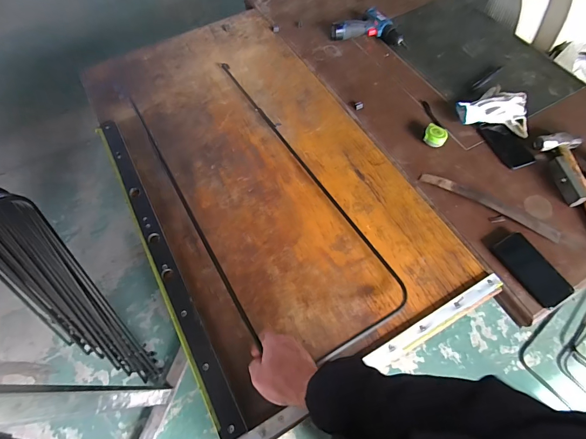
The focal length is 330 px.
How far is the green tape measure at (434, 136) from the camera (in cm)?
88.4
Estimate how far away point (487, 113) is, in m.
0.90
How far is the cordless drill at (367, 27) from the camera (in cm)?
108.8
